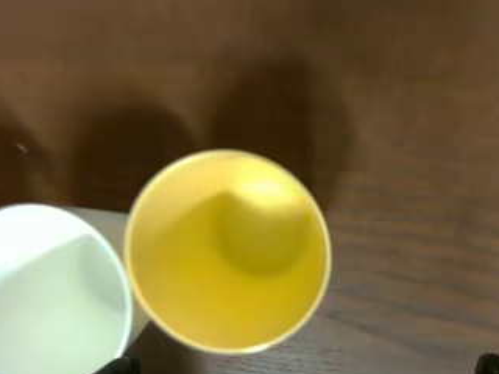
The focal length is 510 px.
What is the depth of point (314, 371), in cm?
27.3
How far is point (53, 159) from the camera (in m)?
0.281
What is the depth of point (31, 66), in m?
0.279
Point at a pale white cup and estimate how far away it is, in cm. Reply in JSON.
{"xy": [36, 293], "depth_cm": 23.7}
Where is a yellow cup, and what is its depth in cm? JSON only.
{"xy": [226, 234], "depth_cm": 27.0}
